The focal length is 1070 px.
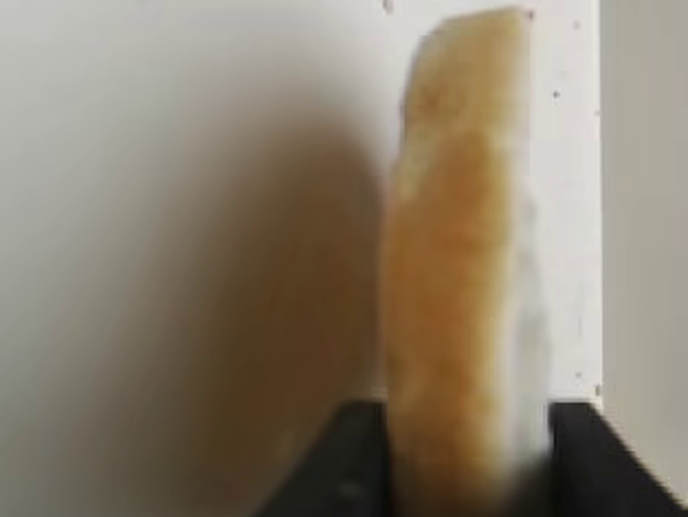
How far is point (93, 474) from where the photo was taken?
161 millimetres

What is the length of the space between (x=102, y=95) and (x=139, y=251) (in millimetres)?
23

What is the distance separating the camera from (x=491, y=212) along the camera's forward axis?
0.333ft

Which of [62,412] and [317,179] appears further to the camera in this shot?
[317,179]

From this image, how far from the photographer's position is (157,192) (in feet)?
0.53

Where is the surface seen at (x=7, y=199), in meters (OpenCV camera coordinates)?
(-0.043, -0.008, 0.145)

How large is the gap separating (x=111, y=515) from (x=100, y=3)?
2.89 inches

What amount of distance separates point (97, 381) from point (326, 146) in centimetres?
5.5

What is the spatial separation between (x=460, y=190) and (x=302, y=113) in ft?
0.26

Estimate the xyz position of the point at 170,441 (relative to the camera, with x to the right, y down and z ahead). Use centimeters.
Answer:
(-2.6, 2.8, 17.0)

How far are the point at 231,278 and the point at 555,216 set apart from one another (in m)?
0.09

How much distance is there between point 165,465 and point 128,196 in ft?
0.14

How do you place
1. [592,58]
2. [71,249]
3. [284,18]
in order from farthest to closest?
1. [592,58]
2. [284,18]
3. [71,249]

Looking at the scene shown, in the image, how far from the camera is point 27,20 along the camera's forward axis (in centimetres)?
14.3

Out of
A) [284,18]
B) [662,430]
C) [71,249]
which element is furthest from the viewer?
[662,430]

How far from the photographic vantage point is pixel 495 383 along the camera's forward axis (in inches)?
3.89

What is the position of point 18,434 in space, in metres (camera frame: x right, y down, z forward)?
(-0.043, 0.023, 0.151)

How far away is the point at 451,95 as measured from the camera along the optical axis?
11.3 centimetres

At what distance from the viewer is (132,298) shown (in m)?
0.16

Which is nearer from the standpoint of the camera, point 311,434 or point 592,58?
point 311,434

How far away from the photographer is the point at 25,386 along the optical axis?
15.1 cm

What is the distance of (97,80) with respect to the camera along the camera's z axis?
0.497 feet

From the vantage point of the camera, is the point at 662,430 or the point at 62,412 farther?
the point at 662,430
